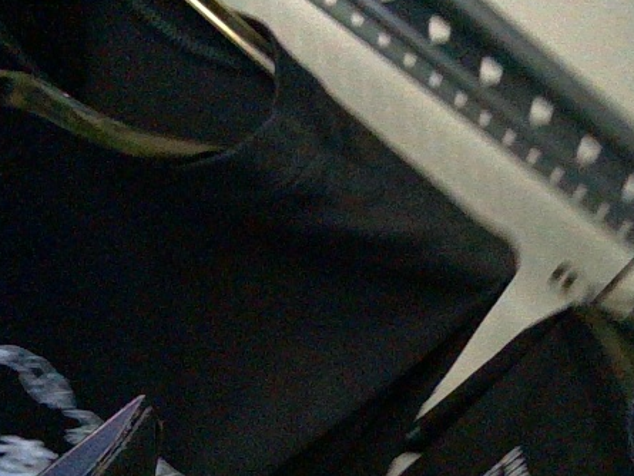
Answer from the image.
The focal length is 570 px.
Prompt: distance from camera to the surface at <97, 459> (inches)? Just the number.
Response: 3.2

Prompt: What depth would a depth sensor at the camera report for the surface at <121, 458> (inches)? Just the number.
Response: 3.3

Prompt: How far from the camera would you say the surface at <134, 442> is (inches)? Just the number.
Response: 3.5

Prompt: Along the viewing direction, how far away is the surface at <379, 382> (inches)? Just the number.
Response: 9.5

Prompt: From where this photo was taken, how far away is the surface at <549, 355> (inches)? Just the number.
Response: 27.1

Prompt: how far away is the surface at <104, 71> from the camera in this shot
Measure in inches. Just the number.
Response: 8.2

